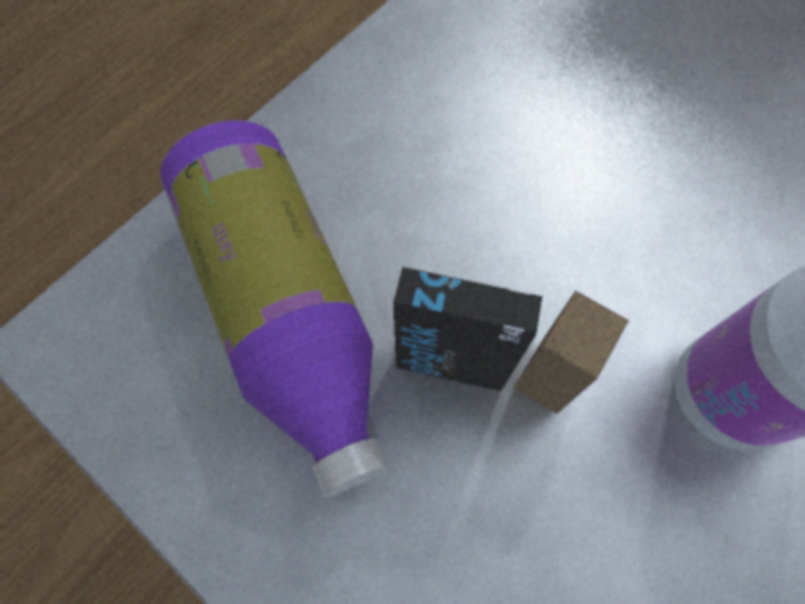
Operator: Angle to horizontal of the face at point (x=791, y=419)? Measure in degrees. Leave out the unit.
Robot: 90
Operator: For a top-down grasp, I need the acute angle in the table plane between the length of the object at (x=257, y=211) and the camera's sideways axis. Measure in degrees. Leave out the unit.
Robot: 65
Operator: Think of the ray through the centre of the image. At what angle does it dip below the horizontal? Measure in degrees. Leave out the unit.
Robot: 68
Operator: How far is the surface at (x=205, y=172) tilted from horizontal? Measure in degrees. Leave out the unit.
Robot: 15
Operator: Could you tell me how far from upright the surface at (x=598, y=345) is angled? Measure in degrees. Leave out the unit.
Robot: 90
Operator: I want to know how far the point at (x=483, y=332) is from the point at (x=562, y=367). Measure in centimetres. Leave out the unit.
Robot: 4.0
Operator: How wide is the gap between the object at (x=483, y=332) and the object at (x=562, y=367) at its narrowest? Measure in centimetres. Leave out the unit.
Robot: 0.6
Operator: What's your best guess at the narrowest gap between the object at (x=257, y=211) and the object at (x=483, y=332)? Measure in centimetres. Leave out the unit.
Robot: 1.0
